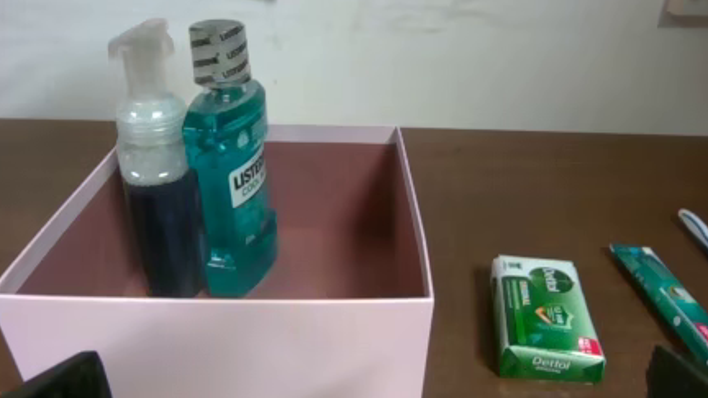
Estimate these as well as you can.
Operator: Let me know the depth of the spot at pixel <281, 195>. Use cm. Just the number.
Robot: 42.0
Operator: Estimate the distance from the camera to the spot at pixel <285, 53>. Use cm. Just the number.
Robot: 58.4
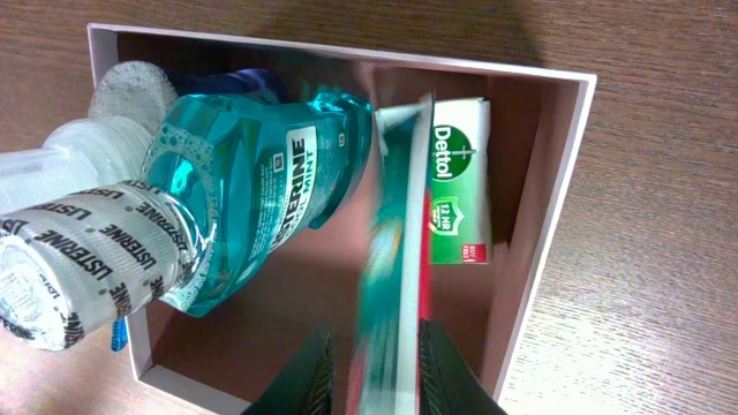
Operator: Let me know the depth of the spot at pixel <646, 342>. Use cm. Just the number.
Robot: 21.1
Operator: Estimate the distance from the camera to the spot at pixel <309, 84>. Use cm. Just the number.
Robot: 22.7
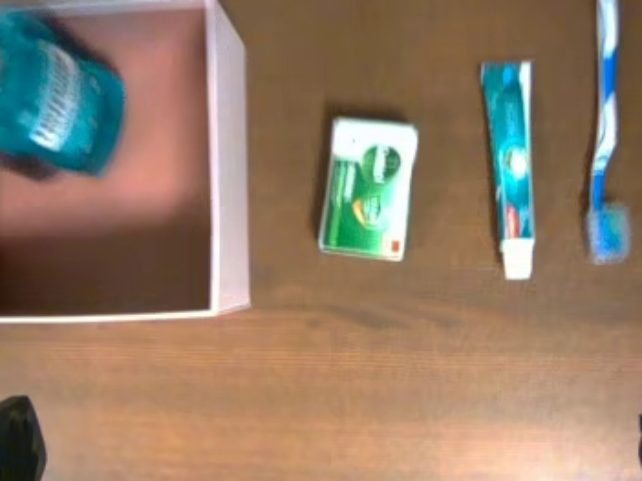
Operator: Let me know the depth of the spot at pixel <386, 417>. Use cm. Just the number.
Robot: 41.3
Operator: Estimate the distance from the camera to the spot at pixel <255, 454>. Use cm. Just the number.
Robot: 42.1
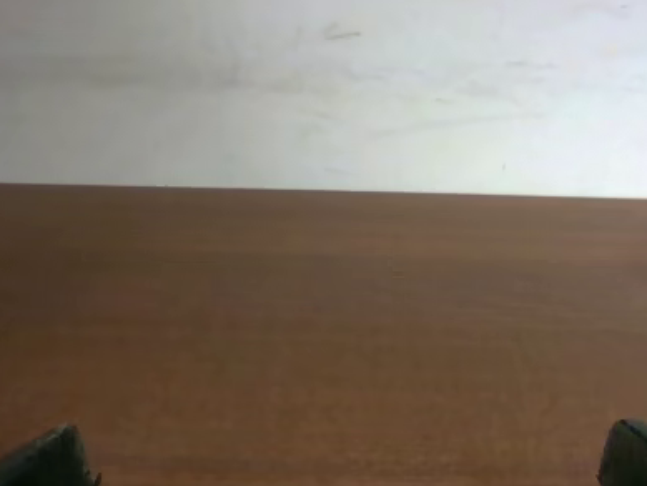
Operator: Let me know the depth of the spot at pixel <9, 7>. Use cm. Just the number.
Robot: 56.8
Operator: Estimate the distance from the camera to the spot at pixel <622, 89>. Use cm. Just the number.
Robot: 54.9
